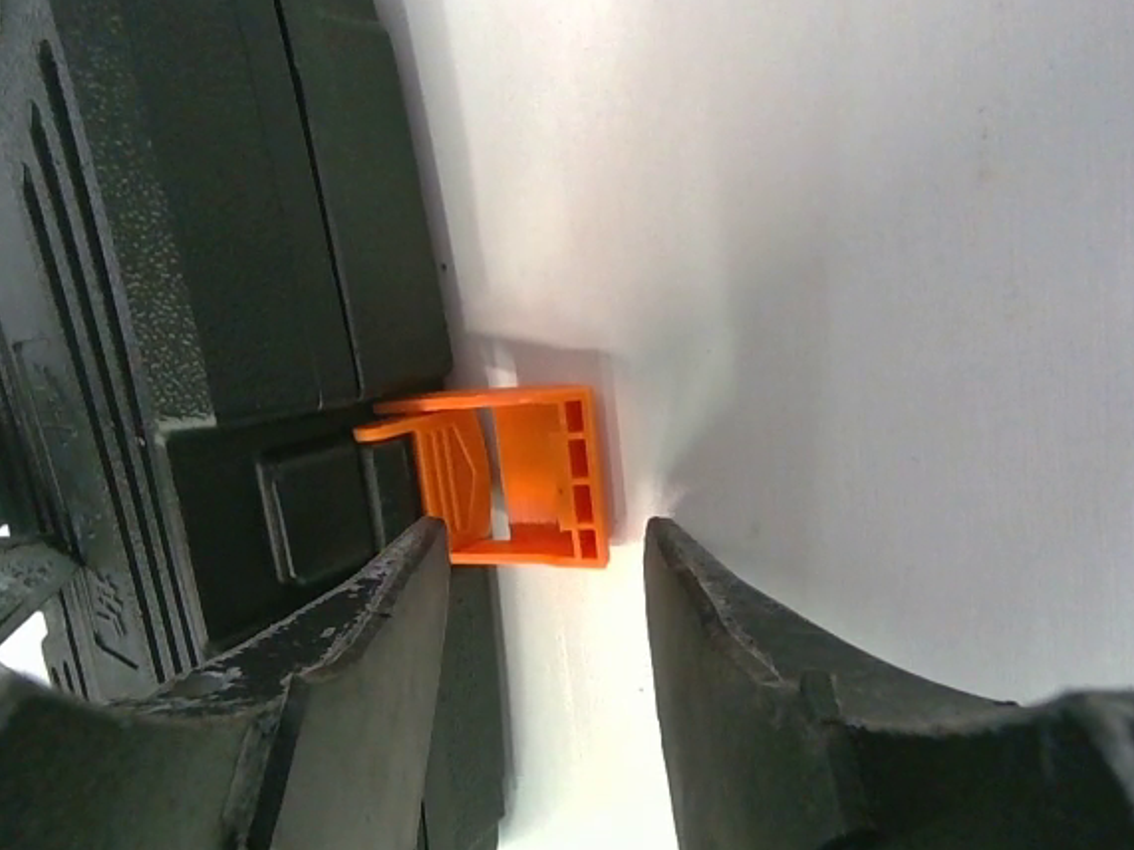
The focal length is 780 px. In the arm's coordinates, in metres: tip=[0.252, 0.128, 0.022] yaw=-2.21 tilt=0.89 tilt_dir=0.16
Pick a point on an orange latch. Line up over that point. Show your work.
Orange latch: at (545, 425)
Where the gripper would land: (574, 518)
Error right in the picture ≈ -0.010 m
Error up in the picture ≈ 0.016 m
Picture right, in the arm's axes = (cos(yaw), sin(yaw)) = (cos(-2.21), sin(-2.21)) = (-0.597, -0.803)
Picture up, in the arm's axes = (-sin(yaw), cos(yaw)) = (0.803, -0.597)
Move = error right · picture right + error up · picture up = -0.010 · (-0.597, -0.803) + 0.016 · (0.803, -0.597) = (0.019, -0.002) m
New position = tip + move = (0.252, 0.128) + (0.019, -0.002) = (0.271, 0.126) m
Length of the move = √(0.019² + (-0.002)²) = 0.019 m
Lined up before moving (within 0.02 m)? 0.019 < 0.02, so yes
